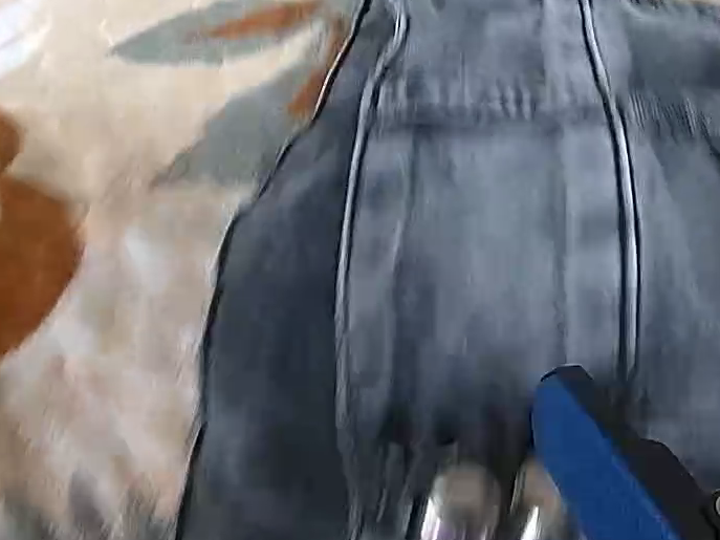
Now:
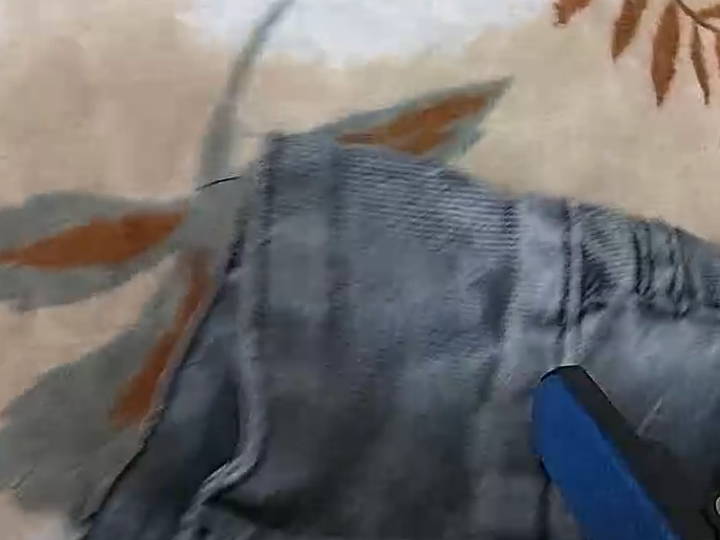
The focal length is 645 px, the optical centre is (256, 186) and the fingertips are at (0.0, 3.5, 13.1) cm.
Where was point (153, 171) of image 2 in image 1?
out of view
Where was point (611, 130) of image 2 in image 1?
out of view
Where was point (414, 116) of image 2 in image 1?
out of view
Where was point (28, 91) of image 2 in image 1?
out of view
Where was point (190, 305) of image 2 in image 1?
[335, 47]
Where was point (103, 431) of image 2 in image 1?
[280, 125]
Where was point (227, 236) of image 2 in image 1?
out of view
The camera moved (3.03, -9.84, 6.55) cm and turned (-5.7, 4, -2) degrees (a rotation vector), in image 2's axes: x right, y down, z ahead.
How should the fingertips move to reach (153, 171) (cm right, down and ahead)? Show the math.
Match in image 1: out of view, so can't triangulate
Depth by eye ≈ 16.4 cm
Right of the camera = (x - centre x) * depth / focal length = (153 - 256) * 16.4 / 645 = -2.6 cm
Down from the camera = (y - centre y) * depth / focal length = (171 - 186) * 16.4 / 645 = -0.4 cm
From the fingertips = (right, down, depth) - fingertips = (-2.6, -0.4, 16.4) - (0.0, 3.5, 13.1) = (-2.6, -3.9, 3.3) cm
Between the fingers? no
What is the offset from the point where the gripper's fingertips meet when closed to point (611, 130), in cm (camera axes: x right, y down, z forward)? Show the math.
Match in image 1: out of view, so can't triangulate
Depth by eye ≈ 15.0 cm
Right of the camera ≈ 9.3 cm
Down from the camera ≈ -1.5 cm
From the fingertips = (right, down, depth) - fingertips = (9.3, -1.5, 15.0) - (0.0, 3.5, 13.1) = (9.3, -5.0, 1.9) cm
Between the fingers? no
